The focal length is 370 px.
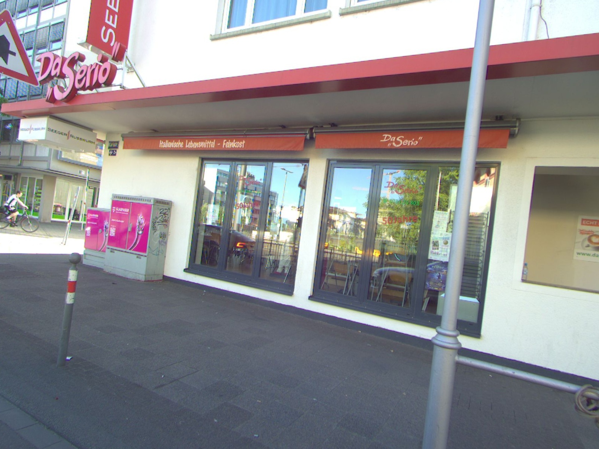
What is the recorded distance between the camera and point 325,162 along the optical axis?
6480mm

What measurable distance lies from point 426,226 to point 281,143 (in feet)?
9.08

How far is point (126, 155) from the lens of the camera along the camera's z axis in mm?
9032

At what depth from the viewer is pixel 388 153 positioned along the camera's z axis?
235 inches

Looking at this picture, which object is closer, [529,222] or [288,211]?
[529,222]

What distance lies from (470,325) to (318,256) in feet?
8.45

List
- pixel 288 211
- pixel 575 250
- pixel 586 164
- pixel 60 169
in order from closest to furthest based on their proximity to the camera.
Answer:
pixel 586 164 → pixel 575 250 → pixel 288 211 → pixel 60 169

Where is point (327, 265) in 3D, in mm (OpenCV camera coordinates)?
(519, 739, 6897)

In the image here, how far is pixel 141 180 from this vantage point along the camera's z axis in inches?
344

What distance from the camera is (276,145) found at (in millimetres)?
6509

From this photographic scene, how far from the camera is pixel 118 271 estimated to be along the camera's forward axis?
26.6 feet

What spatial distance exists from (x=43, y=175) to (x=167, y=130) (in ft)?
69.9

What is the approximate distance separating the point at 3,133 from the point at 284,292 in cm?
3148

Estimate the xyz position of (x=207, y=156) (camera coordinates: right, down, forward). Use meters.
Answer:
(-1.96, -1.38, 7.80)

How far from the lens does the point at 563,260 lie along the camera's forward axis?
6.45 m

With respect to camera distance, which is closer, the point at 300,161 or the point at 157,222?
the point at 300,161

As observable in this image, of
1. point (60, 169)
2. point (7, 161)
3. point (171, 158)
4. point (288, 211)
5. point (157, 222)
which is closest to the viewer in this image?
point (157, 222)

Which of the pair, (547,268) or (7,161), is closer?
(547,268)

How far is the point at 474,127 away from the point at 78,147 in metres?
9.59

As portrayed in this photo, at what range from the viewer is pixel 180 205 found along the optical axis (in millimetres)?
8061

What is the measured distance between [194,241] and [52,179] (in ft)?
71.9

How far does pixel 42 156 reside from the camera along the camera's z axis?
80.9 ft

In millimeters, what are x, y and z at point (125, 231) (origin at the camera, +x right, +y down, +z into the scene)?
(-3836, 149, 8081)
